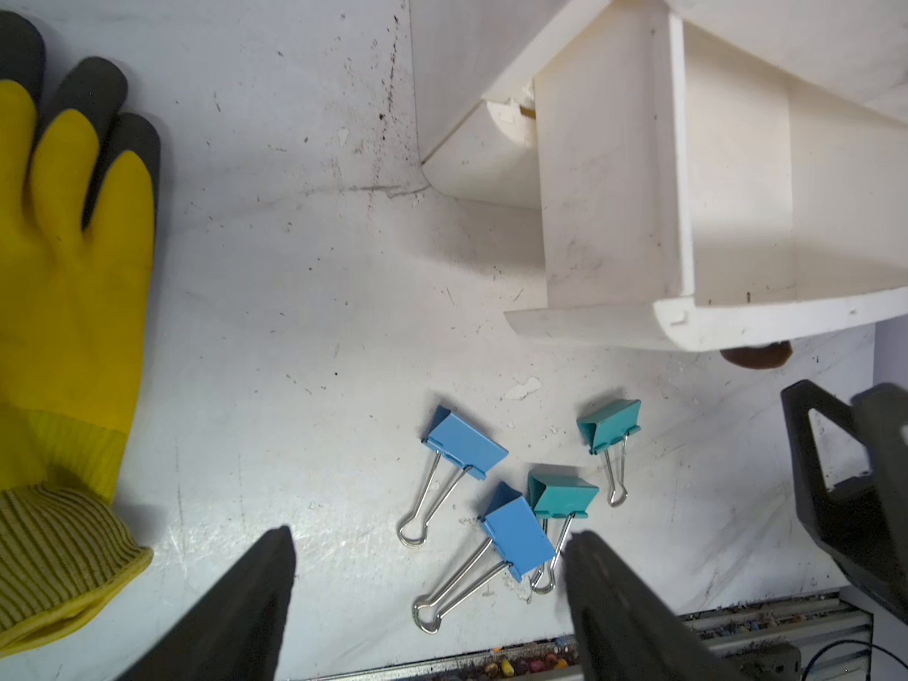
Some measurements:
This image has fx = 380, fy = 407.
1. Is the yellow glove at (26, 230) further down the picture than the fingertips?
No.
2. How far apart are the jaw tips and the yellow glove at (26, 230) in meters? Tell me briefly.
It measures 0.193 metres.
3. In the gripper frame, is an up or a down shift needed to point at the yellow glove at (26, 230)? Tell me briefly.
The gripper should go up.
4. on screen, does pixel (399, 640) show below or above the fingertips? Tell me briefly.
In the shot, pixel (399, 640) is below the fingertips.
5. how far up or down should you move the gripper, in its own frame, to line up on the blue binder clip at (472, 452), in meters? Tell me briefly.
Shift 0.086 metres down.
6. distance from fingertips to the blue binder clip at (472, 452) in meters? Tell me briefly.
About 0.154 metres from the blue binder clip at (472, 452).
